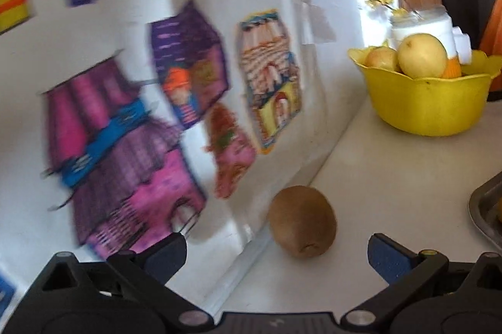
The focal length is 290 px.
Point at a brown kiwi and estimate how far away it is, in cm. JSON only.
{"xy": [301, 216], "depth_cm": 20.8}
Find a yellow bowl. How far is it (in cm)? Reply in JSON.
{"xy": [424, 105], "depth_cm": 28.5}
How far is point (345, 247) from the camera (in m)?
0.227
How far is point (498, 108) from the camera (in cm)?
35.5
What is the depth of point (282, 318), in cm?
6.1
